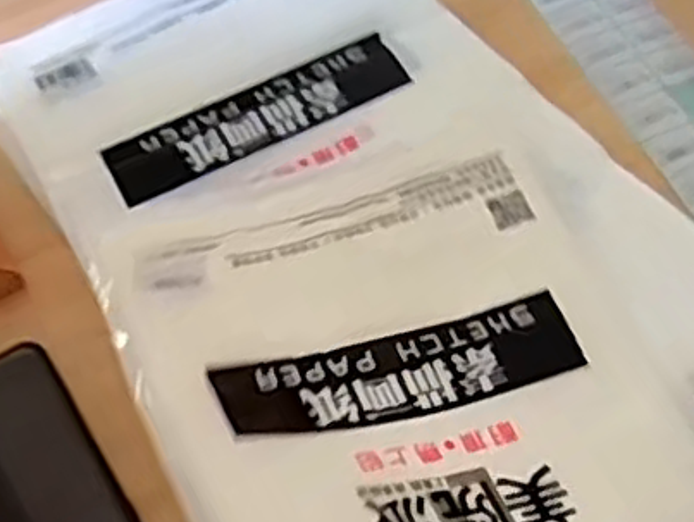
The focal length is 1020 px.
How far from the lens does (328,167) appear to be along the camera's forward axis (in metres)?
0.65

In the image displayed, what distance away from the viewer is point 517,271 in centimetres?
59.8

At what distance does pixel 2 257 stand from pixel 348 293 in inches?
9.11

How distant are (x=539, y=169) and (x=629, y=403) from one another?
0.511 feet

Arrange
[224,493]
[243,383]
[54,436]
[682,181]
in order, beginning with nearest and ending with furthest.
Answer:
[224,493] → [243,383] → [54,436] → [682,181]

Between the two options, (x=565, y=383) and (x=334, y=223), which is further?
(x=334, y=223)

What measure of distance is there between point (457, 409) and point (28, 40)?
0.41 metres

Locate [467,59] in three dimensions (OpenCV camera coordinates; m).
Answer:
(0.081, -0.135, 0.682)

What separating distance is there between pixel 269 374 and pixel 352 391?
45 mm

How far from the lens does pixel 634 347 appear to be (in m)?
0.57

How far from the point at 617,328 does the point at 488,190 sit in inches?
4.50

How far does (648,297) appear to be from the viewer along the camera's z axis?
22.98 inches

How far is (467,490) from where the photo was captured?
511mm

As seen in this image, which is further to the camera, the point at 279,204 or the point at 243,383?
the point at 279,204

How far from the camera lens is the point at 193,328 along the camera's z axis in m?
0.55

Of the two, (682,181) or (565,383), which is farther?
(682,181)

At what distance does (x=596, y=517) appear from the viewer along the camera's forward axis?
511mm

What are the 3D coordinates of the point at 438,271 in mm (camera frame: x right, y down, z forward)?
(53, 6, 599)

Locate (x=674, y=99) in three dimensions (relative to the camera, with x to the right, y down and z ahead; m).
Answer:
(0.219, -0.109, 0.685)

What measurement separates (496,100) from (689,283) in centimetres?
17.0

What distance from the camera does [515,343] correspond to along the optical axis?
571mm

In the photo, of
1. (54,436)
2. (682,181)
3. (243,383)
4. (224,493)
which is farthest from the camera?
(682,181)

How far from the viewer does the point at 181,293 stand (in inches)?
22.43
